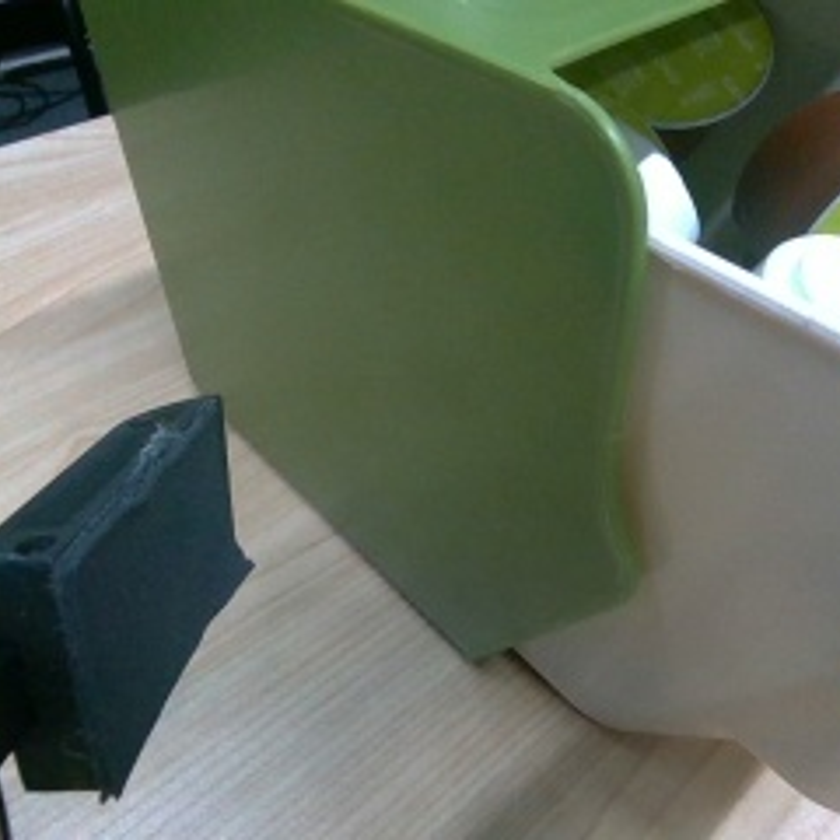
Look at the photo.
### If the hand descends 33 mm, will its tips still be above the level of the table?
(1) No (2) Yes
2

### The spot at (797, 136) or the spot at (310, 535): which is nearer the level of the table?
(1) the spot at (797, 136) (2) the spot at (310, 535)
2

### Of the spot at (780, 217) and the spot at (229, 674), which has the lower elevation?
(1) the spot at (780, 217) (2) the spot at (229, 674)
2

